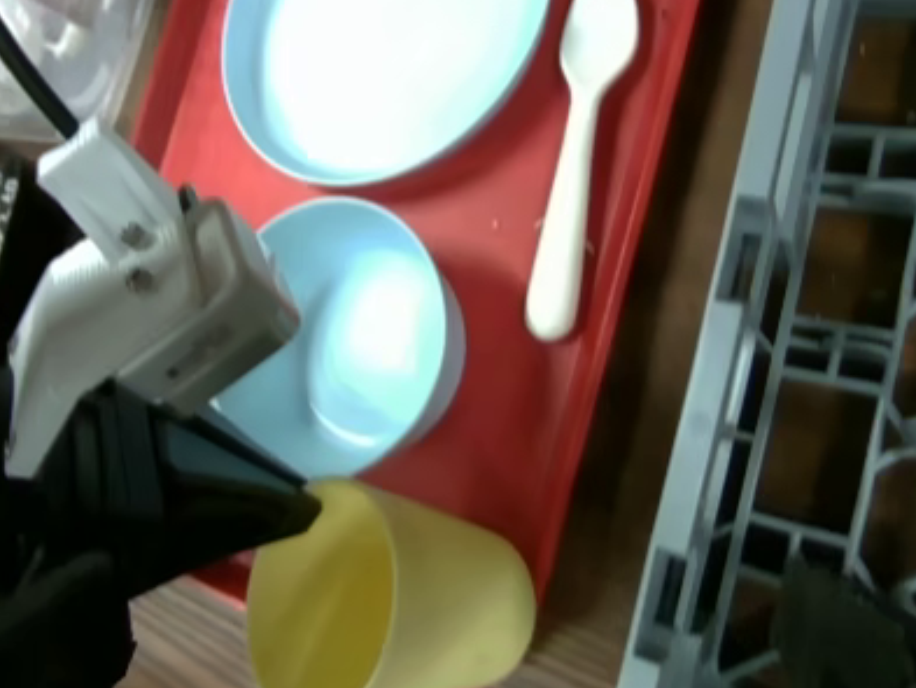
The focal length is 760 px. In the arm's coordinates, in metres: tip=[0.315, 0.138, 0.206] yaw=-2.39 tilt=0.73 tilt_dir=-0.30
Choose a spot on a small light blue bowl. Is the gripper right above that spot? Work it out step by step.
Small light blue bowl: pixel (346, 397)
Spot straight below the gripper: (678, 508)
Error right in the picture ≈ -0.147 m
Error up in the picture ≈ 0.045 m
Picture right, in the arm's axes = (cos(yaw), sin(yaw)) = (cos(-2.39), sin(-2.39)) = (-0.731, -0.683)
Picture up, in the arm's axes = (-sin(yaw), cos(yaw)) = (0.683, -0.731)
Move = error right × picture right + error up × picture up = -0.147 × (-0.731, -0.683) + 0.045 × (0.683, -0.731) = (0.138, 0.068) m
Target = tip + move = (0.315, 0.138) + (0.138, 0.068) = (0.453, 0.206) m
Length of the move = √(0.138² + 0.068²) = 0.154 m
Lined up (within 0.02 m)? 0.154 ≥ 0.02, so no
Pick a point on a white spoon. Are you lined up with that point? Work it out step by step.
White spoon: pixel (600, 38)
Spot straight below the gripper: (678, 508)
Error right in the picture ≈ -0.022 m
Error up in the picture ≈ 0.193 m
Picture right, in the arm's axes = (cos(yaw), sin(yaw)) = (cos(-2.39), sin(-2.39)) = (-0.731, -0.683)
Picture up, in the arm's axes = (-sin(yaw), cos(yaw)) = (0.683, -0.731)
Move = error right × picture right + error up × picture up = -0.022 × (-0.731, -0.683) + 0.193 × (0.683, -0.731) = (0.148, -0.126) m
Target = tip + move = (0.315, 0.138) + (0.148, -0.126) = (0.463, 0.012) m
Length of the move = √(0.148² + (-0.126)²) = 0.194 m
Lined up (within 0.02 m)? 0.194 ≥ 0.02, so no
